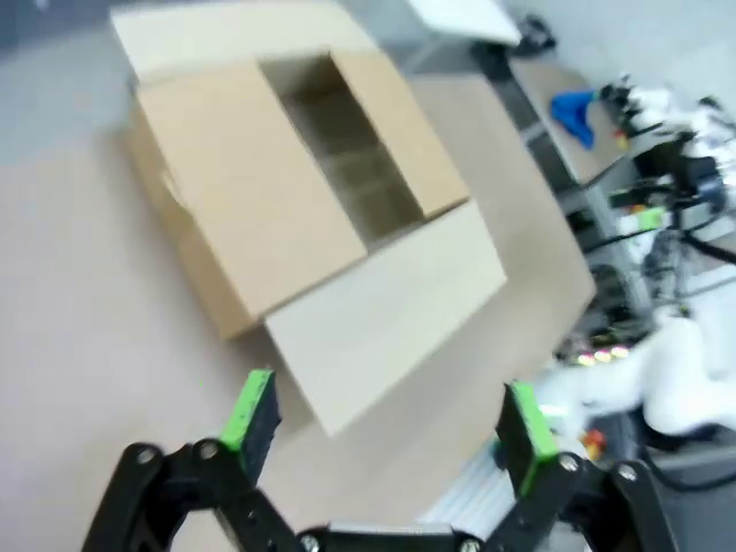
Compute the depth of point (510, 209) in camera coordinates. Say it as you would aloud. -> seventy-seven centimetres
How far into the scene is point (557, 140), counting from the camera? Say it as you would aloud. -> one hundred forty-three centimetres
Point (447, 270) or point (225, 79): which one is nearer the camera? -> point (225, 79)
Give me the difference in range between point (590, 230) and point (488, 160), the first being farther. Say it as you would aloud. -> ninety-two centimetres
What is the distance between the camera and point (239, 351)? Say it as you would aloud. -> forty-one centimetres
